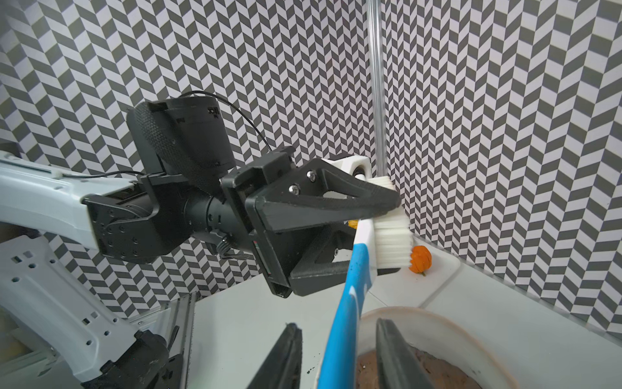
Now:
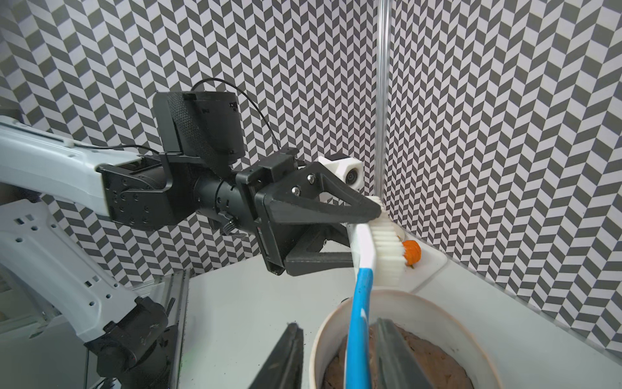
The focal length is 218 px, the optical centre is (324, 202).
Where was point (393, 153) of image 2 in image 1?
[394, 157]
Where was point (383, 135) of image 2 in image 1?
[383, 139]
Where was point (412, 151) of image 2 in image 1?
[414, 153]
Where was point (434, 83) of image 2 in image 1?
[431, 81]
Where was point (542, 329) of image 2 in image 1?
[571, 334]
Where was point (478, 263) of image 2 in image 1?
[495, 264]
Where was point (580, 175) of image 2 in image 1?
[600, 163]
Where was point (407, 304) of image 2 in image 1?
[419, 321]
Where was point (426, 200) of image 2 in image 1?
[432, 202]
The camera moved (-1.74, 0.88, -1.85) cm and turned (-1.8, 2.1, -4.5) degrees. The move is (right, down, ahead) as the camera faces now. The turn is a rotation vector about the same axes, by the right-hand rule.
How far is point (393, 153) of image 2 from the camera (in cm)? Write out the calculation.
In image 1: (394, 157)
Lens distortion: small
With the camera's turn undone = (394, 157) rotated by (1.8, -2.1, 4.5) degrees = (389, 156)
Disparity in x = 389 − 393 = -4 px, too small to triangulate
Estimated depth ≈ 77.3 cm
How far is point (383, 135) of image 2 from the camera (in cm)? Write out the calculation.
In image 1: (383, 139)
Lens distortion: small
With the camera's turn undone = (383, 139) rotated by (1.8, -2.1, 4.5) degrees = (380, 137)
Disparity in x = 380 − 383 = -3 px, too small to triangulate
Estimated depth ≈ 79.6 cm
